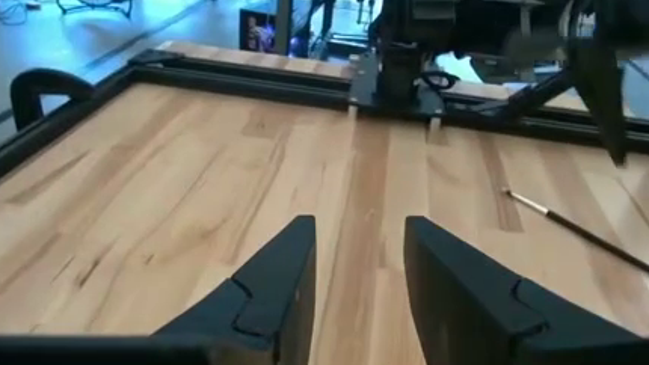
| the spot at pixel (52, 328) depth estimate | 321mm |
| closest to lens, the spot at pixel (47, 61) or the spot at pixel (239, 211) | the spot at pixel (239, 211) |
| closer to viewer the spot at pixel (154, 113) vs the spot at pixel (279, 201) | the spot at pixel (279, 201) |
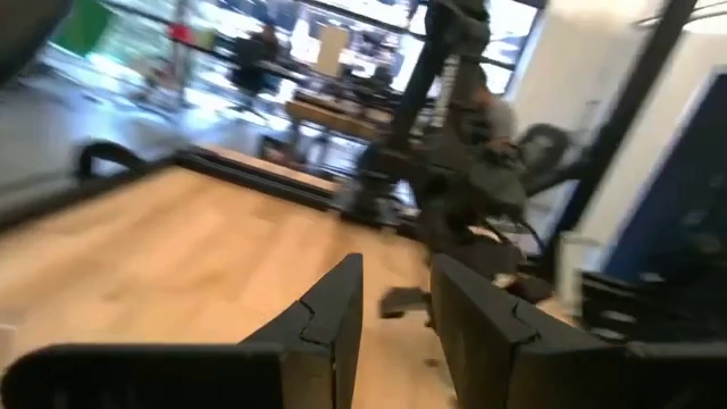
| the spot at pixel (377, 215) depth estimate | 688mm |
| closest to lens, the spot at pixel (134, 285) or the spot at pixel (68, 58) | the spot at pixel (134, 285) |
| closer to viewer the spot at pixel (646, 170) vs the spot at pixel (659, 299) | the spot at pixel (659, 299) |
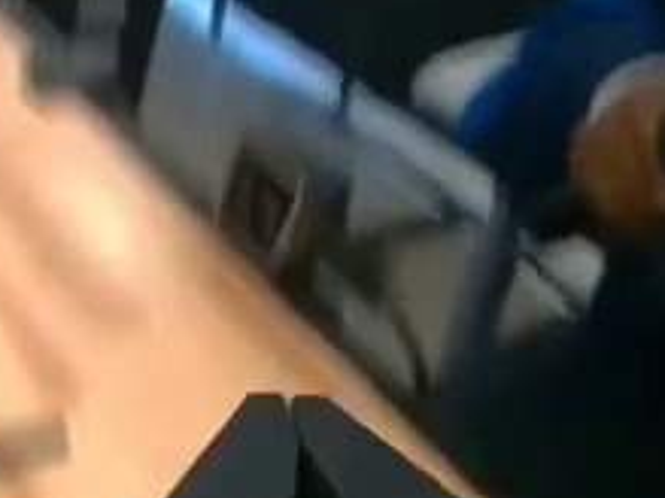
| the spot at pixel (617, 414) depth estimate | 417mm |
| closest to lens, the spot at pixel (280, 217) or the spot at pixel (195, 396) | the spot at pixel (195, 396) |
